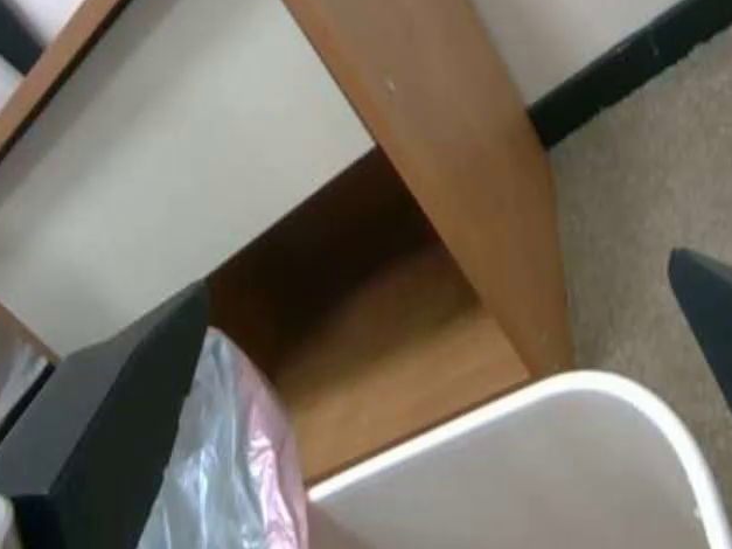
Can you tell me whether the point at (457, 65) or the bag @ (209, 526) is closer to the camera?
bag @ (209, 526)
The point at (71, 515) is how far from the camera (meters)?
0.079
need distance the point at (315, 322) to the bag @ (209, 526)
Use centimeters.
49.8
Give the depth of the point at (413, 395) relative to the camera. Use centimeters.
56.3
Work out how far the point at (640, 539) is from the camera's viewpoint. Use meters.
0.209
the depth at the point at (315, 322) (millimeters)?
747
